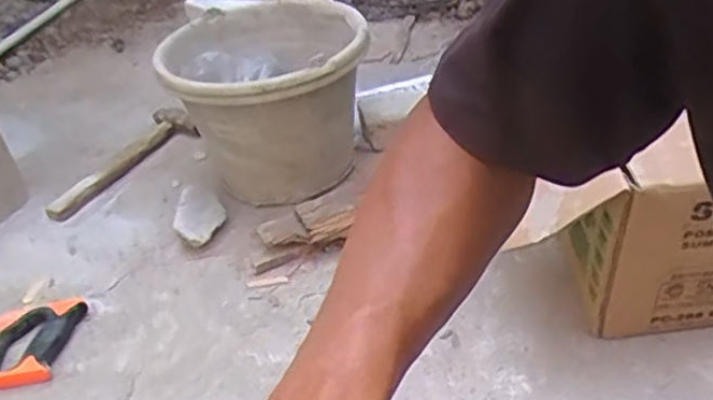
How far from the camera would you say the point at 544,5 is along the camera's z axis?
33.0 cm

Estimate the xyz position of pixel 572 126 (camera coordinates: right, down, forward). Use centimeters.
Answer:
(10.3, -3.5, 34.3)

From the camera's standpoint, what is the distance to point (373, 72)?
1.39m

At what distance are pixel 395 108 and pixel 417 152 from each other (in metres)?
0.83

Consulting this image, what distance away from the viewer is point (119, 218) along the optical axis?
1091mm

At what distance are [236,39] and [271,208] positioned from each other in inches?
10.47

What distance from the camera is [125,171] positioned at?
46.61 inches

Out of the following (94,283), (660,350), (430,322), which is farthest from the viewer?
(94,283)

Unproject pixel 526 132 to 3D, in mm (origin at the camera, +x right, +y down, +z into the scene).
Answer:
(84, -33, 356)

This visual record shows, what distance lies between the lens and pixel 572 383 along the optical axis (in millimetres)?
751

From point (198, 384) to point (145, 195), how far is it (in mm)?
410

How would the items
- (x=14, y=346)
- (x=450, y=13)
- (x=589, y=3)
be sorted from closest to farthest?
(x=589, y=3), (x=14, y=346), (x=450, y=13)

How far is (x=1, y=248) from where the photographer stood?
108.7 cm

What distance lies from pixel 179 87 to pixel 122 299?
11.21 inches

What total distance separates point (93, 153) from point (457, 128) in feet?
3.27

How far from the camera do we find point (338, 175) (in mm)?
1104

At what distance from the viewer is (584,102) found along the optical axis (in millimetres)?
334

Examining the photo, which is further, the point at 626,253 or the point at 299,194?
the point at 299,194

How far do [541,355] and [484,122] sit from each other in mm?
490

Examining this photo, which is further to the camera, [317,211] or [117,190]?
[117,190]

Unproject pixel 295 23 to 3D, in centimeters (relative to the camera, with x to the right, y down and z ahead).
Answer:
(-9.2, -26.8, 112.2)

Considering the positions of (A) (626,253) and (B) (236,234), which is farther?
(B) (236,234)

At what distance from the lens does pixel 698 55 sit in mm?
265
